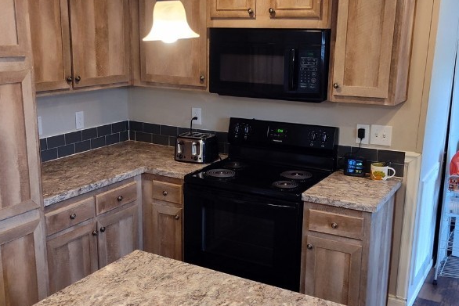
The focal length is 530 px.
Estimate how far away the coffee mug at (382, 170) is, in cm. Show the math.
Edges: (370, 171), (395, 171)
Actual size ≈ 15.4 cm
Size in pixels = 395 − 370 = 25 px
Depth = focal length × actual size / size in pixels = 530 × 15.4 / 25 = 326.5 cm
